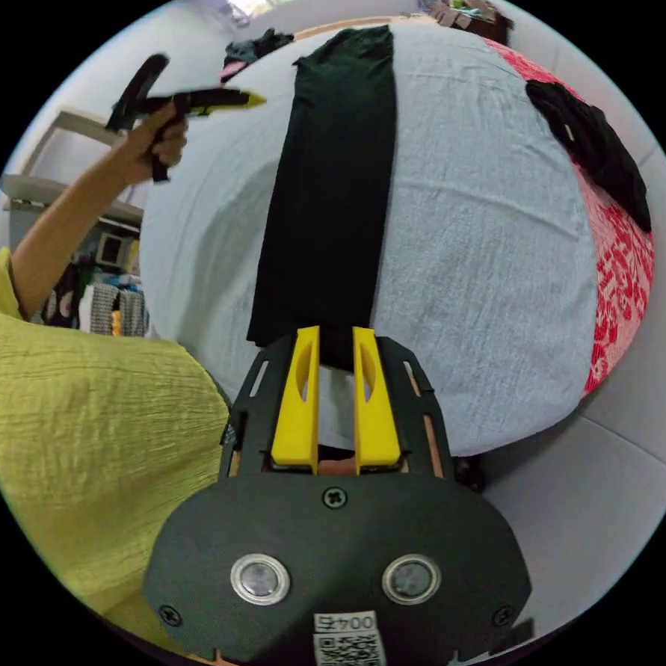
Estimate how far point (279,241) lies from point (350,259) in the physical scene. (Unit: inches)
4.5 inches

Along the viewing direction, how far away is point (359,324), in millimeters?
242 millimeters

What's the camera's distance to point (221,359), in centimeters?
32.7 centimeters

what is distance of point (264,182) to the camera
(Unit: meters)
0.310 meters

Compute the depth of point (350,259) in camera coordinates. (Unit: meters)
0.247 meters

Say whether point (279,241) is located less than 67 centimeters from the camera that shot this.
yes

